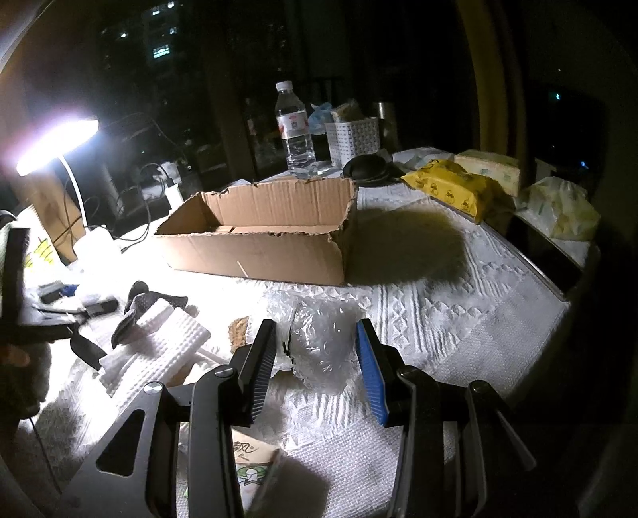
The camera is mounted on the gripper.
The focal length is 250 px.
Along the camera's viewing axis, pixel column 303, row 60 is 0.469 metres out.
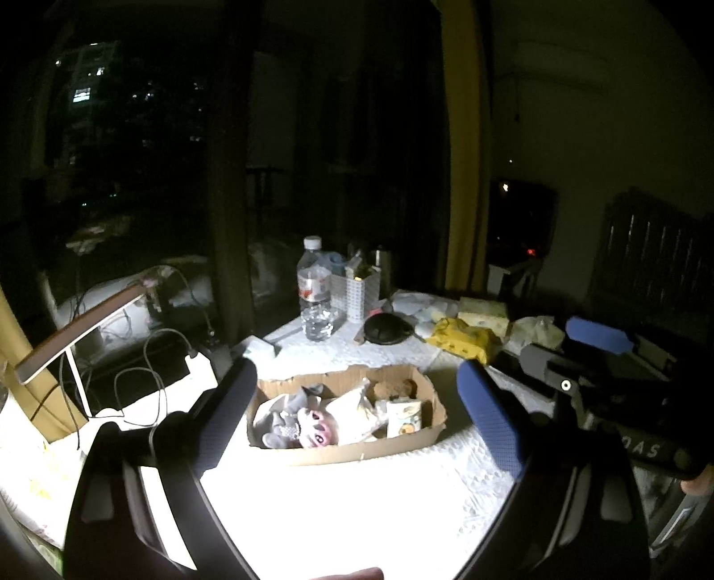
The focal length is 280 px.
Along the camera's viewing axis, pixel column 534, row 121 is 1.449 metres out.
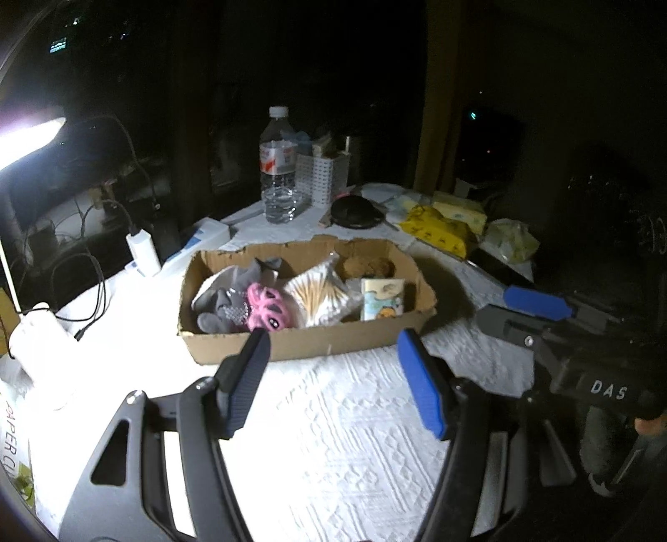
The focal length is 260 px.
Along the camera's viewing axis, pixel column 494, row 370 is 0.258 metres out.
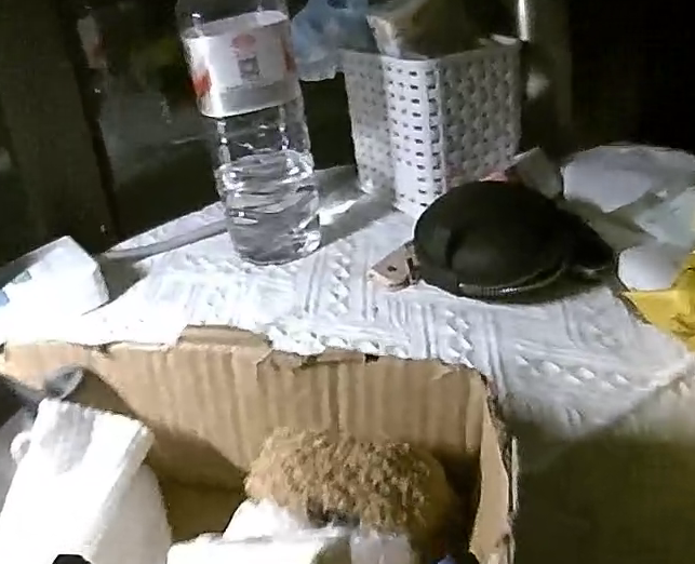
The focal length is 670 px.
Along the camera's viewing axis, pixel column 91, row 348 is 0.244 metres out.
